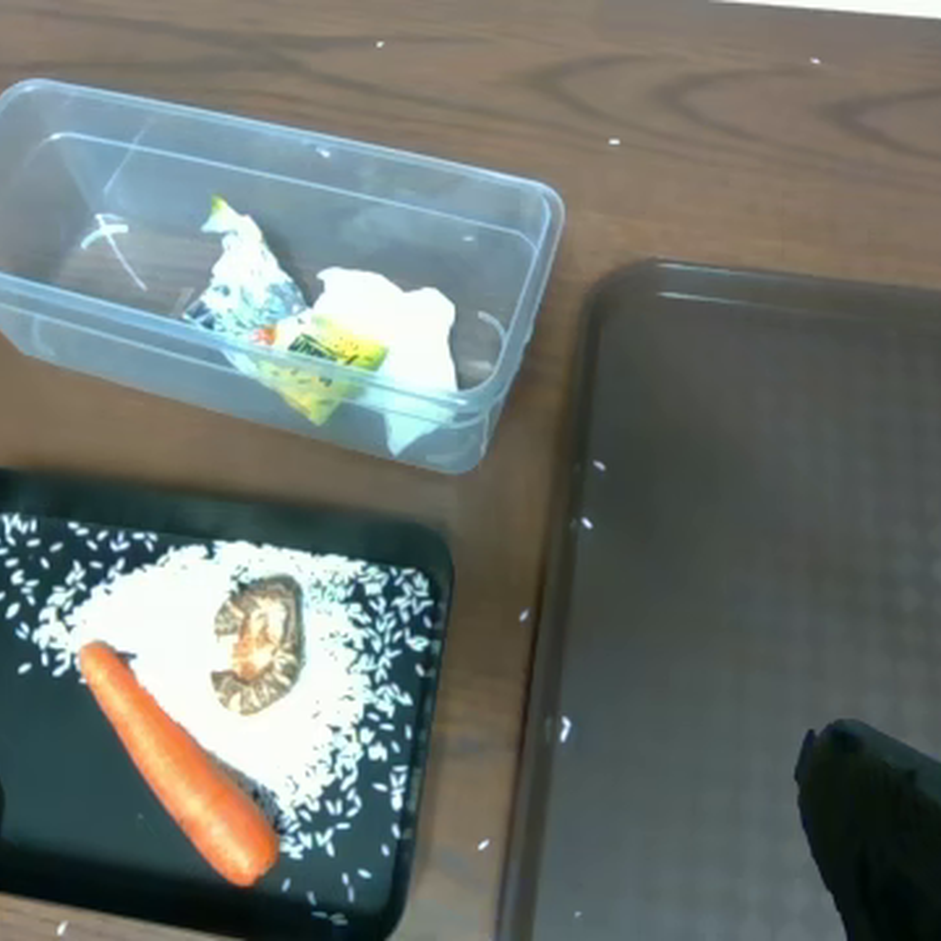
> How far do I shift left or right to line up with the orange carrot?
0.081 metres to the left
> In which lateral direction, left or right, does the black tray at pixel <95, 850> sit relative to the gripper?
left
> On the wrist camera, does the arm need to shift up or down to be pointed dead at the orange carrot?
down
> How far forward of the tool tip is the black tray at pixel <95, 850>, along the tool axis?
0.197 metres
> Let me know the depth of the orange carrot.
0.365 metres
